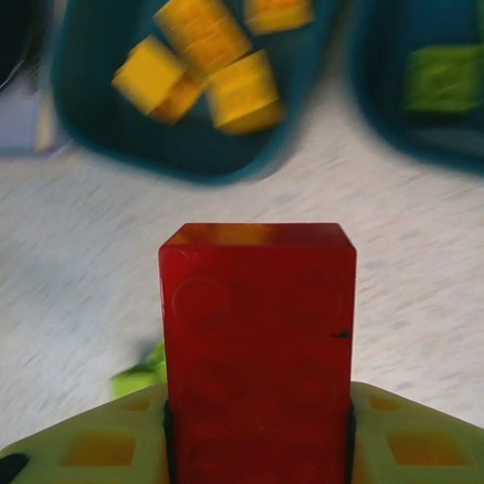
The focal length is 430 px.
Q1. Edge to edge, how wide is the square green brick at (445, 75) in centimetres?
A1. roughly 4.0cm

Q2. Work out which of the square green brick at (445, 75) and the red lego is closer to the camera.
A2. That would be the red lego.

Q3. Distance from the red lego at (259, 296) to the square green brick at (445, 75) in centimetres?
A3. Around 21.7cm, point to point.

